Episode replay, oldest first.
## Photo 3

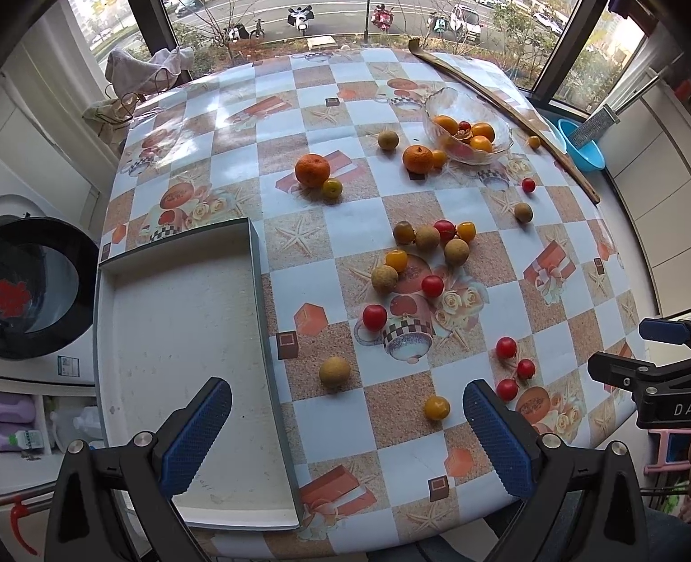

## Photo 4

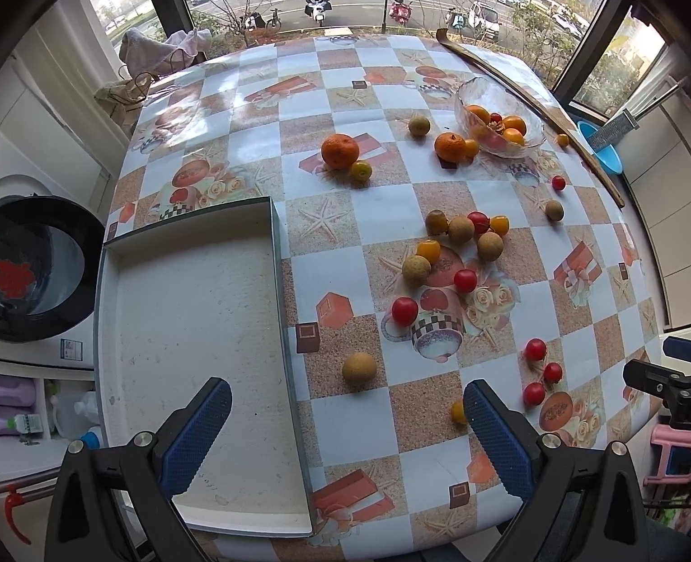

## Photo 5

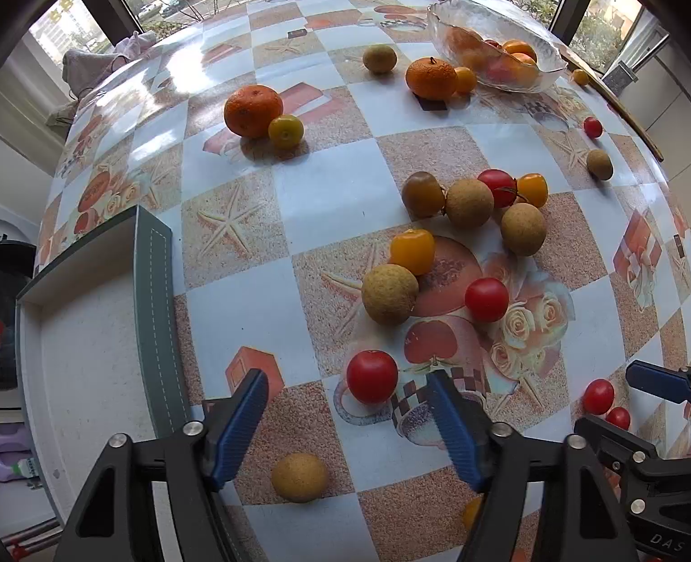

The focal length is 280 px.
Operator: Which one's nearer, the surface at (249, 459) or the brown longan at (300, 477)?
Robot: the brown longan at (300, 477)
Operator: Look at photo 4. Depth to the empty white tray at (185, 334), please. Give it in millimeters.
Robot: about 228 mm
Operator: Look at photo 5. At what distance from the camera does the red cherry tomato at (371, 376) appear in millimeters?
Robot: about 109 mm
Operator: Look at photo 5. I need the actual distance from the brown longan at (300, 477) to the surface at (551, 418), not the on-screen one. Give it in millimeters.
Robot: about 138 mm
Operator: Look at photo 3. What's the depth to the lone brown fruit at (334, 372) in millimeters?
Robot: about 226 mm
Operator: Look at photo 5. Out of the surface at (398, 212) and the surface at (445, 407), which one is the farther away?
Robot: the surface at (398, 212)
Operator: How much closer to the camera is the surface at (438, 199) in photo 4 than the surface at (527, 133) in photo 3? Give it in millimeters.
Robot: 89 mm
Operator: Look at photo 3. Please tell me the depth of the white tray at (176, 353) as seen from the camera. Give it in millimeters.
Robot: about 241 mm
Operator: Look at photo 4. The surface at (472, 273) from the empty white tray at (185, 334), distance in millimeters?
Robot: about 271 mm
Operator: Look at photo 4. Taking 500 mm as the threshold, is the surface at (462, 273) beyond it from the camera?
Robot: no
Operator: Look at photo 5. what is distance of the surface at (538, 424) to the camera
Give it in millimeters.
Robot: about 112 mm
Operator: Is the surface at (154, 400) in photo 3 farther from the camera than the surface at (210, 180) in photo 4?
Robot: no
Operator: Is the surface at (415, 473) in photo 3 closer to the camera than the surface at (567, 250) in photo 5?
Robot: no
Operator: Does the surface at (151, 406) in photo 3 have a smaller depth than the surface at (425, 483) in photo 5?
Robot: no
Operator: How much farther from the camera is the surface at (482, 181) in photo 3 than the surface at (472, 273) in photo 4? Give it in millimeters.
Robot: 87 mm
